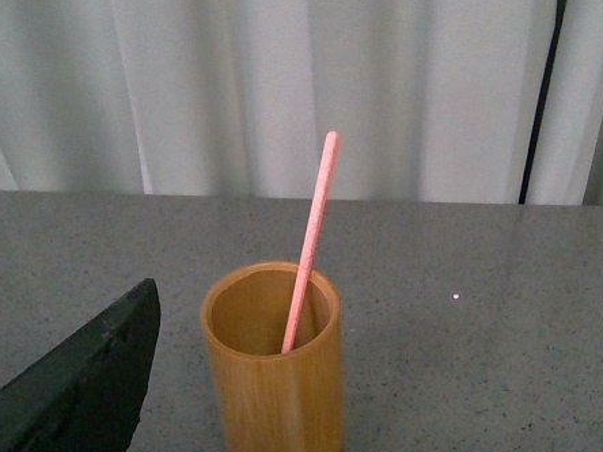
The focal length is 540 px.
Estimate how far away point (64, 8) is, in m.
0.595
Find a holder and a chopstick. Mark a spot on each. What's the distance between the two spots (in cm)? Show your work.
Holder: at (276, 398), depth ≈ 29.4 cm
Chopstick: at (311, 235), depth ≈ 33.2 cm
Difference across the image ≈ 8.7 cm
Depth difference = 33.2 − 29.4 = 3.8 cm
Distance = √(difference across the image² + depth difference²) = √(8.7² + 3.8²) = 9.5 cm
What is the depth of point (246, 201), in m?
0.656
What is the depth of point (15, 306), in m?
0.503
